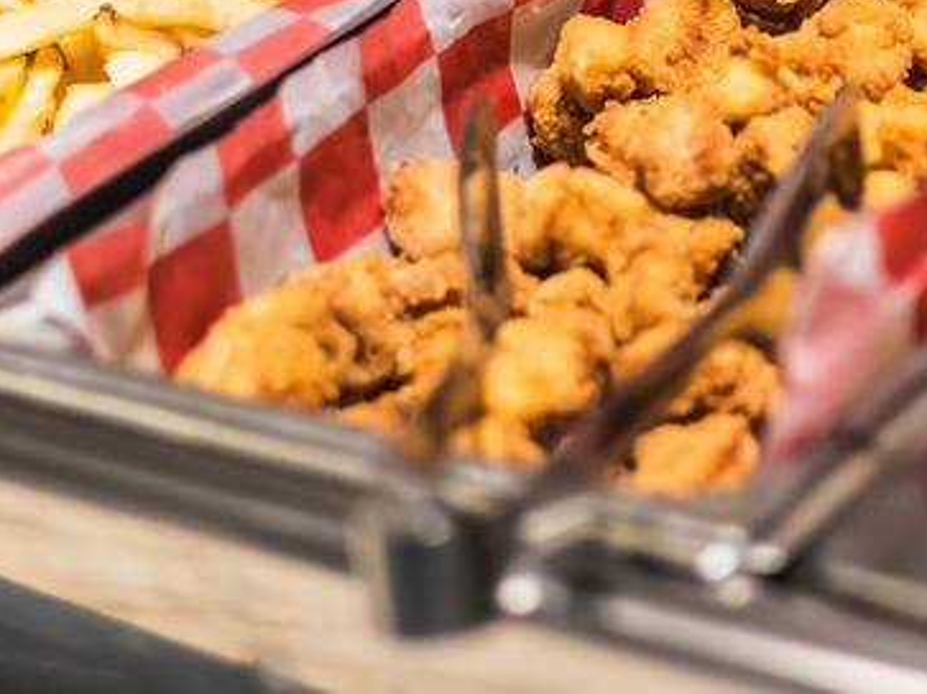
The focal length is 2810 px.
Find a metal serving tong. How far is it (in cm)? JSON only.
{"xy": [404, 496], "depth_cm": 66.9}
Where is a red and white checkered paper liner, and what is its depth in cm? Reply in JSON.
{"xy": [435, 70], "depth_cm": 89.9}
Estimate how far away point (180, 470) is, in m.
0.720
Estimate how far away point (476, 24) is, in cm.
91.2
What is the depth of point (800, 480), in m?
0.696
